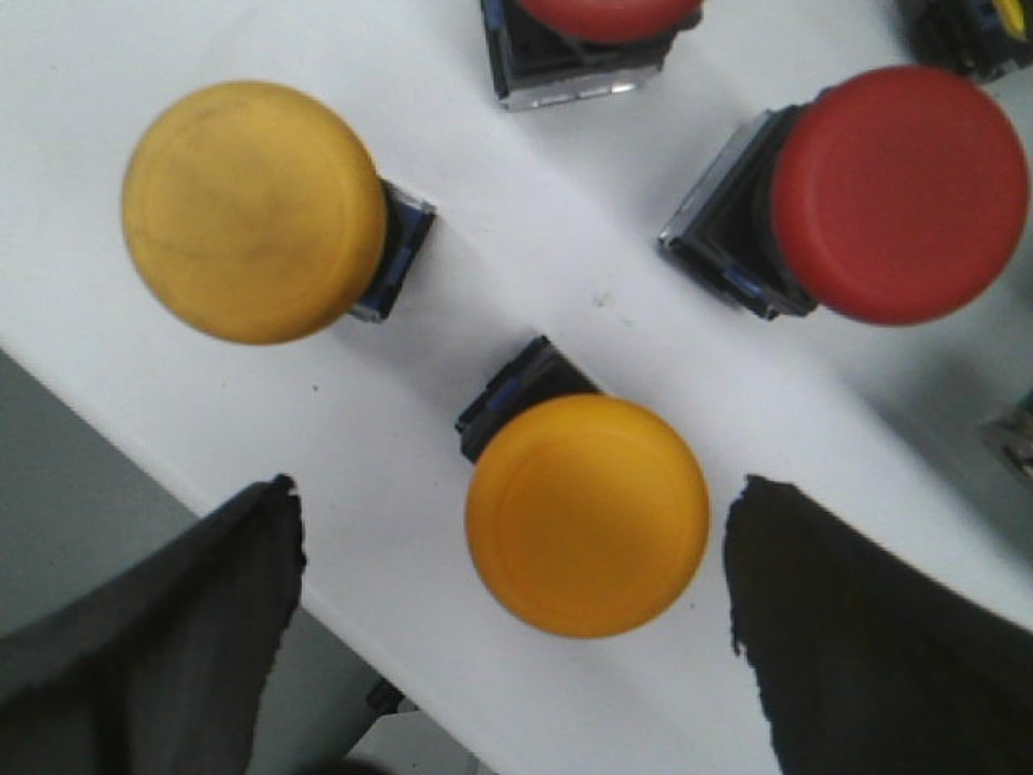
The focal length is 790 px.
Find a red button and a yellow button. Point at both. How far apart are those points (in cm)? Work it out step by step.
Red button: pixel (901, 181), depth ≈ 11.8 cm
Yellow button: pixel (255, 210), depth ≈ 11.6 cm
Gap in the image plane ≈ 9.5 cm
Depth gap = 11.8 − 11.6 = 0.2 cm
Total distance = √(gap in the image plane² + depth gap²) = √(9.5² + 0.2²) = 9.5 cm
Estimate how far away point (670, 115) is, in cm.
19.0
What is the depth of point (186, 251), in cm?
11.6
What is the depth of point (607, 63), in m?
0.16
